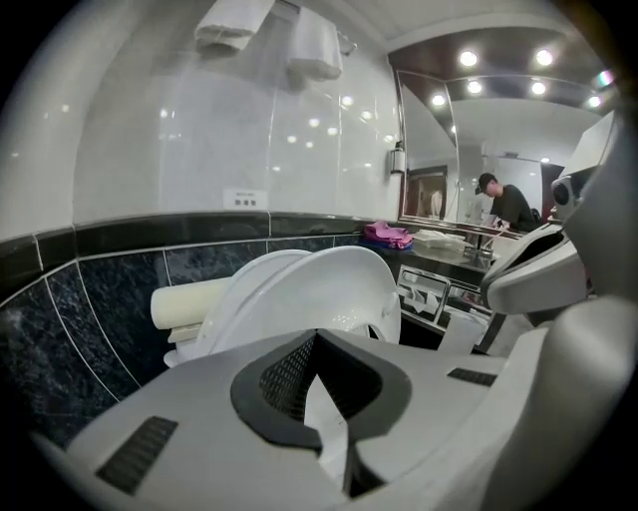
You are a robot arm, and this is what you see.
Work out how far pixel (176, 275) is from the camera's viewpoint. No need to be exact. It's 25 centimetres away.
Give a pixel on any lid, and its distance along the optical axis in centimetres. (239, 294), 16 centimetres
